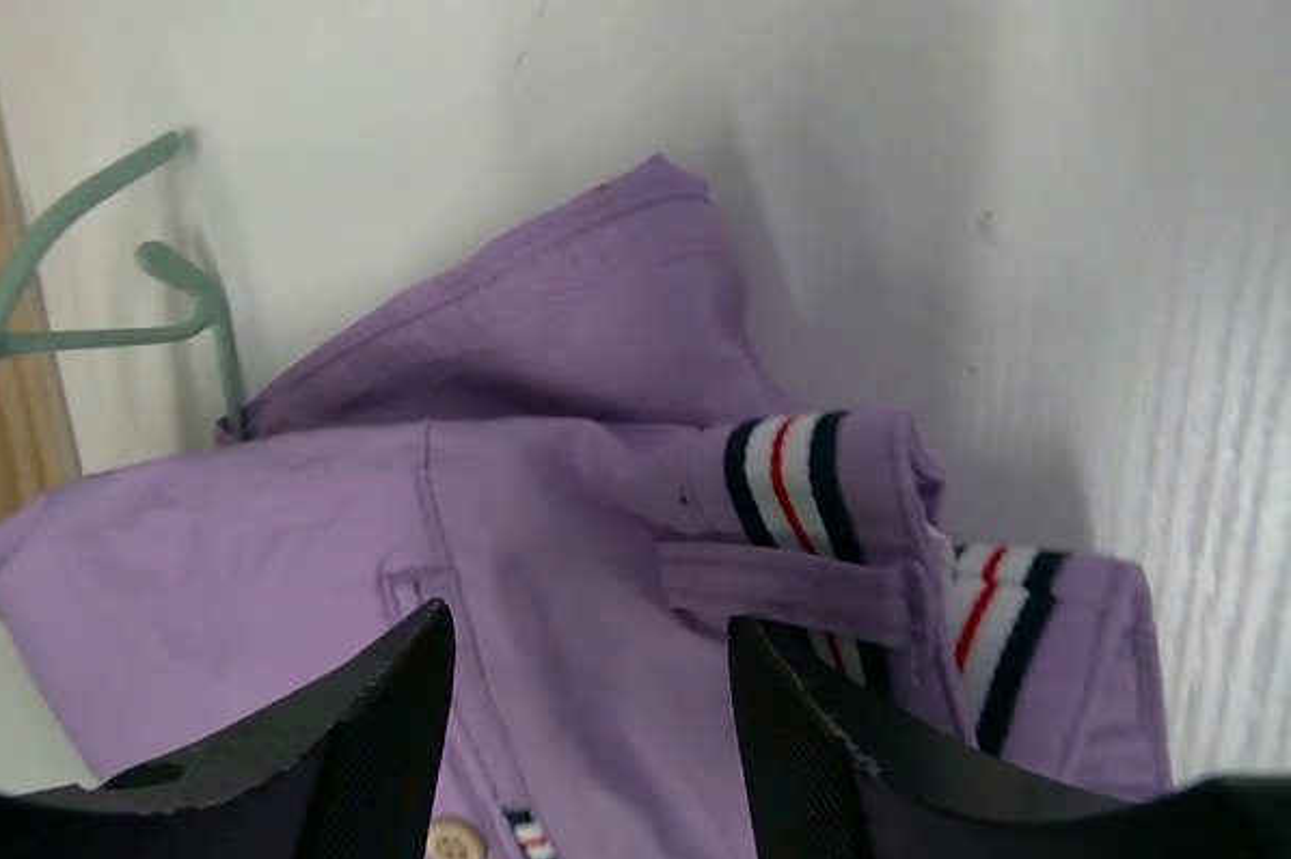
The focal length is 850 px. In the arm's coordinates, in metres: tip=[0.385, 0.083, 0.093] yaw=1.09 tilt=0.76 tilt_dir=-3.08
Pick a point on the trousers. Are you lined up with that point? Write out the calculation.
Trousers: pixel (558, 432)
Spot straight below the gripper: (632, 588)
Offset right in the image ≈ -0.015 m
Offset up in the image ≈ 0.029 m
Image right, in the arm's axes = (cos(yaw), sin(yaw)) = (cos(1.09), sin(1.09)) = (0.462, 0.887)
Image up, in the arm's axes = (-sin(yaw), cos(yaw)) = (-0.887, 0.462)
Move = offset right × image right + offset up × image up = -0.015 × (0.462, 0.887) + 0.029 × (-0.887, 0.462) = (-0.033, 0.000) m
Goal = tip + move = (0.385, 0.083) + (-0.033, 0.000) = (0.352, 0.083) m
Length of the move = √((-0.033)² + 0.000²) = 0.033 m
Lined up (within 0.02 m)? 0.033 ≥ 0.02, so no
